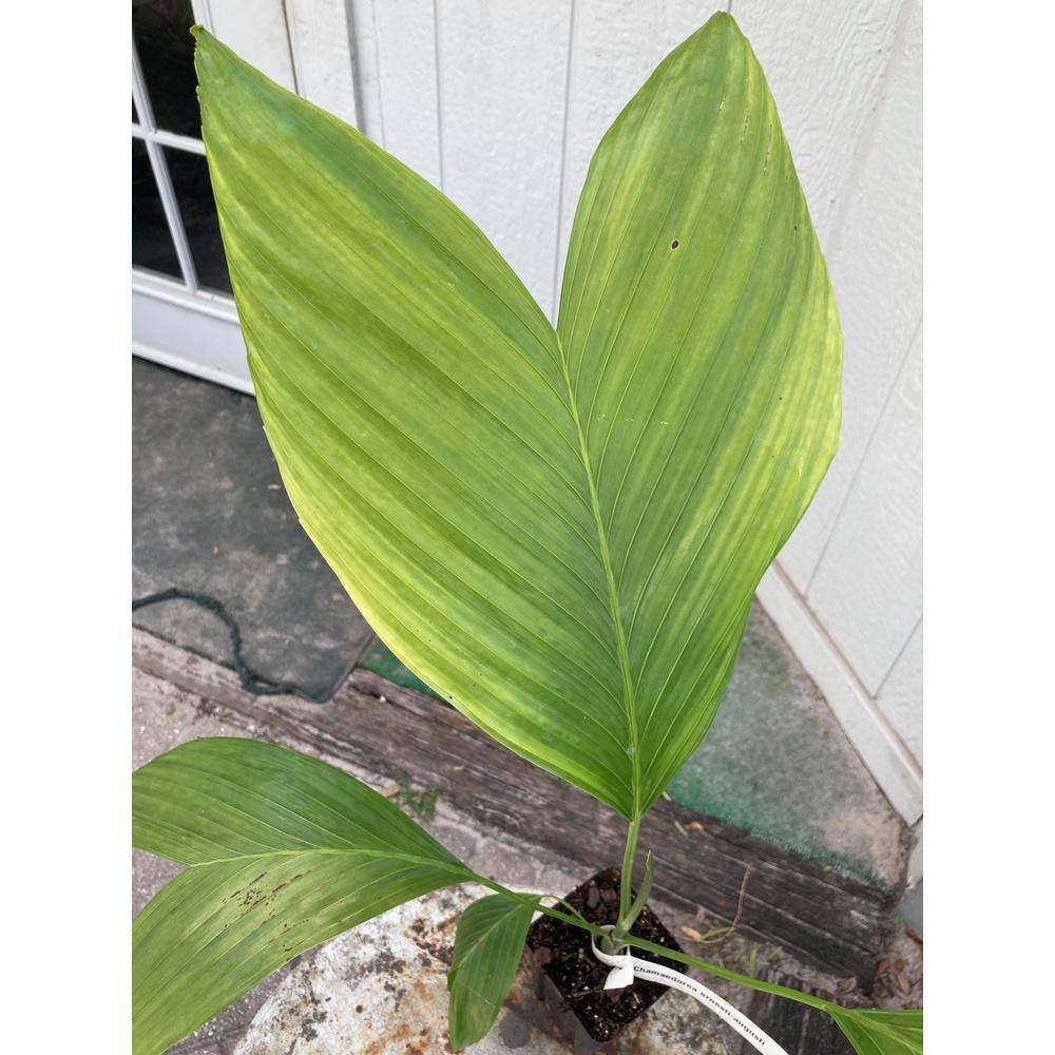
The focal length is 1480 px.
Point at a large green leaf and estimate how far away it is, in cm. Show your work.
Pixel: (525, 426)
Edges: (203, 34), (703, 730)
Apparent size = sqrt((703 - 203)**2 + (730 - 34)**2) = 857 px
Physical size ~ 40.5 cm
Depth = focal length * physical size / apparent size = 1480 * 40.5 / 857 = 69.9 cm
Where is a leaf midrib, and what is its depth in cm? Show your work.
Pixel: (613, 588)
Edges: (554, 330), (638, 816)
Apparent size = sqrt((638 - 554)**2 + (816 - 330)**2) = 493 px
Physical size ~ 24.0 cm
Depth = focal length * physical size / apparent size = 1480 * 24.0 / 493 = 72.0 cm
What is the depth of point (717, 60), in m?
0.693
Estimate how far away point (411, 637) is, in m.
0.688
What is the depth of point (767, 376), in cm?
69.9
